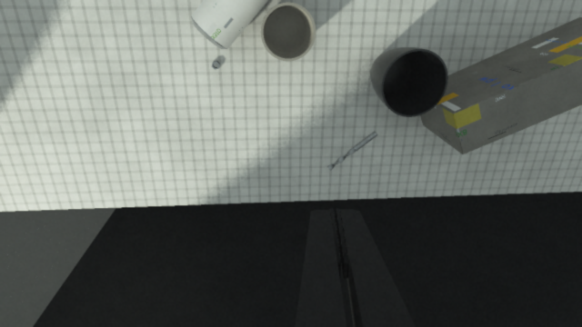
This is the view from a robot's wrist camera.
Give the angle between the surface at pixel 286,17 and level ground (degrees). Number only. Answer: 0
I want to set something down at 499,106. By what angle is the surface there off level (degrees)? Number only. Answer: 0
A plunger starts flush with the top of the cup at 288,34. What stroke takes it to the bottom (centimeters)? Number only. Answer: 6
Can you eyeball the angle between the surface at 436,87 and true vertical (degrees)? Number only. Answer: 3
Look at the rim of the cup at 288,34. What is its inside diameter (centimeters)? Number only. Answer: 6
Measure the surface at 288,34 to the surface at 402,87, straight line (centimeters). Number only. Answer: 17
